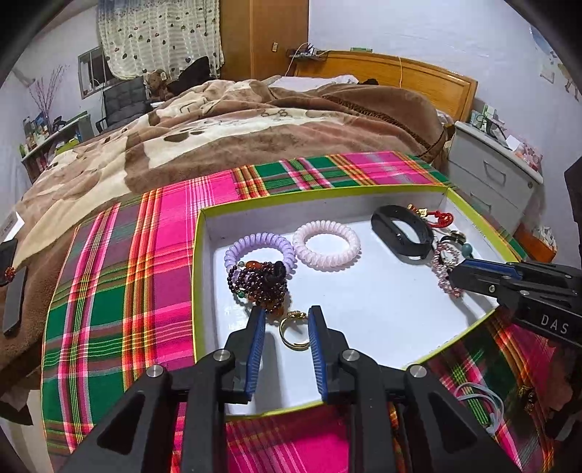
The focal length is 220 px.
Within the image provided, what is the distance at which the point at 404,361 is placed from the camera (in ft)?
0.387

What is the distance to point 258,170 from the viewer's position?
10.97 inches

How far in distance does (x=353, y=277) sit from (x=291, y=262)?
0.049 meters

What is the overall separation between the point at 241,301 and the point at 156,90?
2.387 metres

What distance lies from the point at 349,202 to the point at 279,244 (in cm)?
7.8

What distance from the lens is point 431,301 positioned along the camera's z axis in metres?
0.147

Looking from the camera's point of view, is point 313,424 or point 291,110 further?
point 291,110

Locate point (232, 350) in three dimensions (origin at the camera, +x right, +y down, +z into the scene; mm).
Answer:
(-21, 37, 79)

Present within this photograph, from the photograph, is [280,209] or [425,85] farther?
[425,85]

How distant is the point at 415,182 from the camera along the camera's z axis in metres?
0.282

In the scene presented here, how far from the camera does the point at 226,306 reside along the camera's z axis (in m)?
0.147

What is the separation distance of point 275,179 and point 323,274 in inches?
5.98

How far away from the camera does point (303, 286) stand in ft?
0.518

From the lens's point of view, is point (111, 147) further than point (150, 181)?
Yes

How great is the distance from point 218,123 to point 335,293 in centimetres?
73.6

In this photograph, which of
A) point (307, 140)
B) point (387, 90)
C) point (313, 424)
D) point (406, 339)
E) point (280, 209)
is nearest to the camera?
point (313, 424)

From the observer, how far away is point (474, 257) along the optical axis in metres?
0.181

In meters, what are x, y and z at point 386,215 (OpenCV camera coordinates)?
(0.093, -0.037, 0.196)

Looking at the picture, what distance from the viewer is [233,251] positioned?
0.172 m

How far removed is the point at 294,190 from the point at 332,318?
158 millimetres

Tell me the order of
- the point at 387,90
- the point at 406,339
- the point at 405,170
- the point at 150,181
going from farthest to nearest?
1. the point at 387,90
2. the point at 150,181
3. the point at 405,170
4. the point at 406,339

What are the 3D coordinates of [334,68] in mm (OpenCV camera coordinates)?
(342, -1368, 1198)

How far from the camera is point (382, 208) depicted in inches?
7.89
